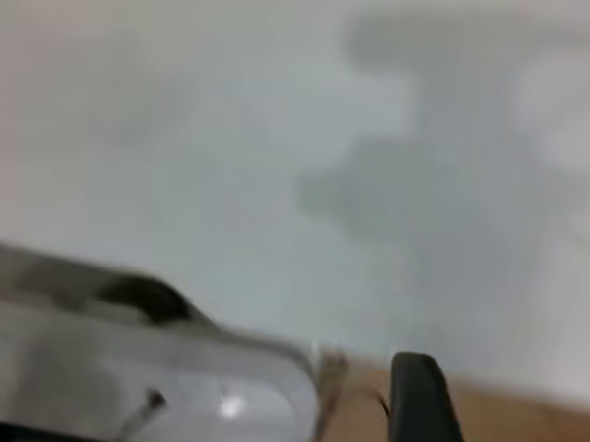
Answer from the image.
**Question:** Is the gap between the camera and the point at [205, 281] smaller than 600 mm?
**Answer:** Yes.

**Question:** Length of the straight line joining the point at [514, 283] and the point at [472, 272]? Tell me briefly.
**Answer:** Just about 25 mm.

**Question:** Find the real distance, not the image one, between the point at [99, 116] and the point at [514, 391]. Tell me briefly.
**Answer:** Approximately 295 mm.

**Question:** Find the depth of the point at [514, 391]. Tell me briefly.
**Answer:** 397 mm from the camera.

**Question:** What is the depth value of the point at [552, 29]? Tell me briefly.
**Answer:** Roughly 343 mm from the viewpoint.

